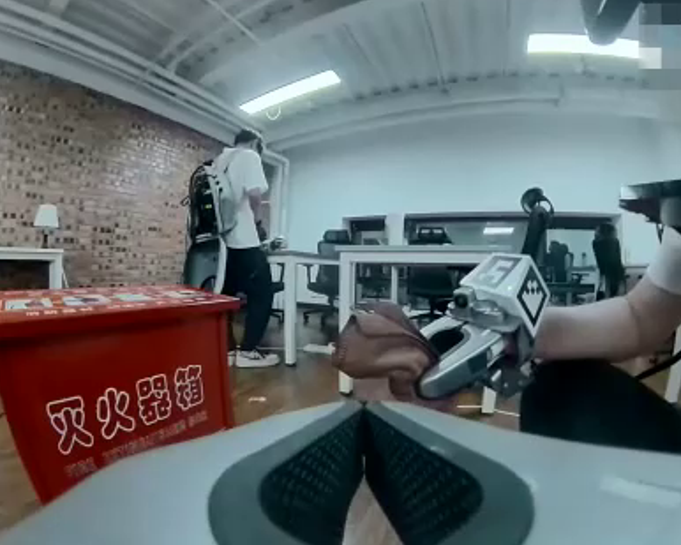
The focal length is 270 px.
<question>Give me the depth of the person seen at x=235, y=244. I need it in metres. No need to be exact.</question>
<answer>It's 1.37 m away.</answer>
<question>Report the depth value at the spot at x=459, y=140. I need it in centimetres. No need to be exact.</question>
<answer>It's roughly 249 cm from the lens.</answer>
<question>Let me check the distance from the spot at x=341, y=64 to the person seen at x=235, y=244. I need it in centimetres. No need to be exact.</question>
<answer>It's about 218 cm.</answer>
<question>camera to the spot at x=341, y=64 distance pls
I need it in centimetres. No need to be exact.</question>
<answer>Close to 227 cm.</answer>
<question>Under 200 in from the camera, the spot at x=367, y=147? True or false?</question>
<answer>True</answer>
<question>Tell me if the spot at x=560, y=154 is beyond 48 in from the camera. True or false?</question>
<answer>True</answer>
